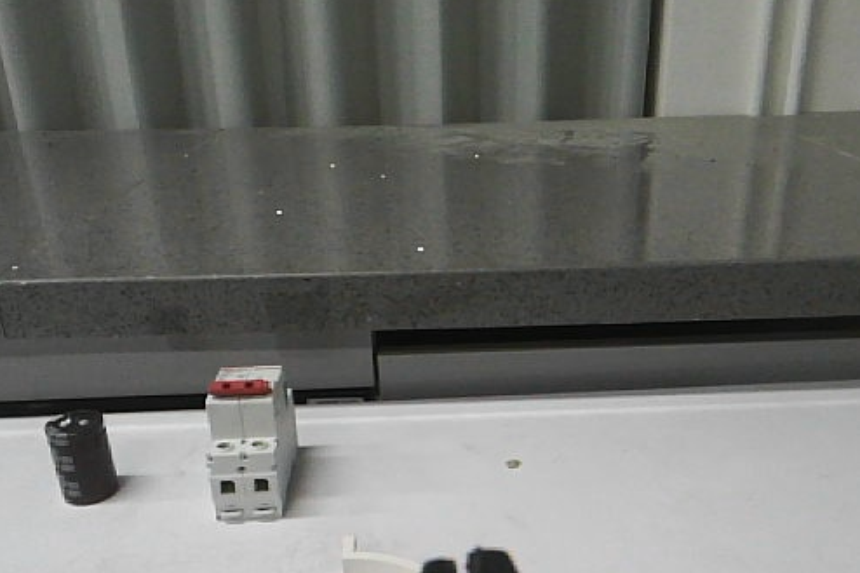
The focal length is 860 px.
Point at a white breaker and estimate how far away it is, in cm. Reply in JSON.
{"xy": [251, 415], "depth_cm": 45.8}
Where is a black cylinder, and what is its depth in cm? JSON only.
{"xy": [77, 434], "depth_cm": 46.1}
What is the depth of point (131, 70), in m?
1.019
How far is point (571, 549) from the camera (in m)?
0.440
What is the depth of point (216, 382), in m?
0.463
